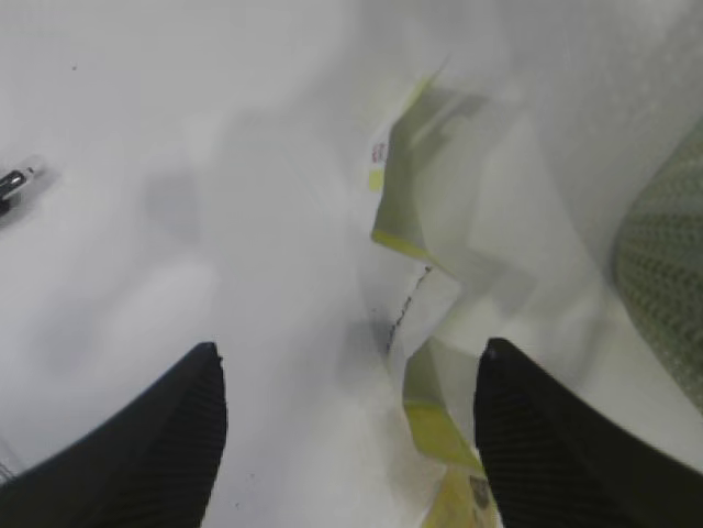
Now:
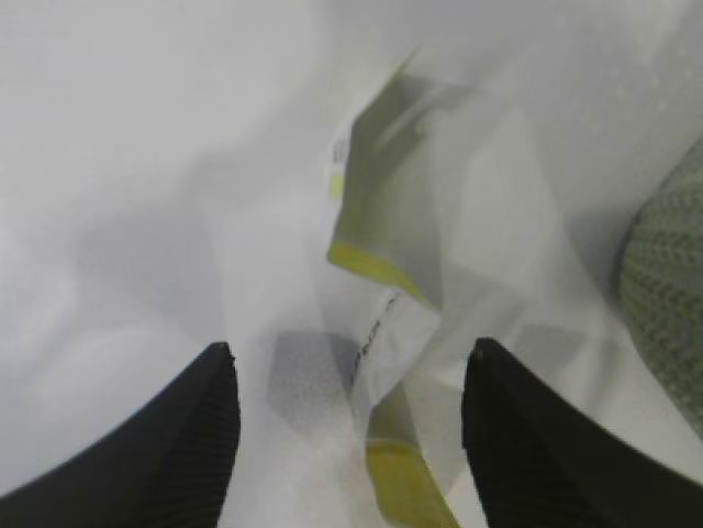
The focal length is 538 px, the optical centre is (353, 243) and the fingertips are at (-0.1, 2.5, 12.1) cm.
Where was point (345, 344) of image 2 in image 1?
[381, 317]
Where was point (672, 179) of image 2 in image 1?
[666, 169]
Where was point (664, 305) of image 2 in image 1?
[655, 278]
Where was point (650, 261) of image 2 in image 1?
[645, 241]
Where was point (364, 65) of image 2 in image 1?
[393, 77]
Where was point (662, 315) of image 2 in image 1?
[655, 287]
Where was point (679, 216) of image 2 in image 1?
[671, 200]
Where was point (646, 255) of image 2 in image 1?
[641, 237]
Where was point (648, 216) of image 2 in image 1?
[644, 202]
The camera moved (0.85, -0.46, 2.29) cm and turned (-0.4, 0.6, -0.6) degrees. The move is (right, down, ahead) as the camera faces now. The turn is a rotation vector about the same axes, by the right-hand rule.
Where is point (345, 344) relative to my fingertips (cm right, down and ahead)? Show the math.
Match in image 1: (381, 317)
Lens distortion: small
With the camera's turn undone = (381, 317) rotated by (0.4, -0.6, 0.6) degrees = (375, 313)
Disparity in y = 313 − 344 = -31 px
Pixels from centre = 313 − 243 = 70 px
Depth = (focal length × move down − pixels from centre × move ahead) ÷ disparity = (538 × (-0.46) − 70 × 2.29) ÷ (-31) = (-247.48 − 160.3) ÷ (-31) = -407.78 ÷ (-31) = 13.2 cm
Right of the camera = (x − centre x) × depth ÷ focal length = (345 − 353) × 13.2 ÷ 538 = -0.2 cm
Down from the camera = (y − centre y) × depth ÷ focal length = (344 − 243) × 13.2 ÷ 538 = 2.5 cm
From the fingertips = (right, down, depth) − fingertips = (-0.2, 2.5, 13.2) − (-0.1, 2.5, 12.1) = (-0.1, 0.0, 1.1) cm
Would the fingertips close on that exact spot? maybe
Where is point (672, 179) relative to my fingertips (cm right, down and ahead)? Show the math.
Match in image 1: (666, 169)
Lens distortion: small, but the parallax is too slight for a reliable depth
Estimated depth ≈ 13.4 cm
Right of the camera = (x − centre x) × depth ÷ focal length = (672 − 353) × 13.4 ÷ 538 = 7.9 cm
Down from the camera = (y − centre y) × depth ÷ focal length = (179 − 243) × 13.4 ÷ 538 = -1.6 cm
From the fingertips = (right, down, depth) − fingertips = (7.9, -1.6, 13.4) − (-0.1, 2.5, 12.1) = (8.0, -4.1, 1.3) cm
Would the fingertips close on that exact spot? no
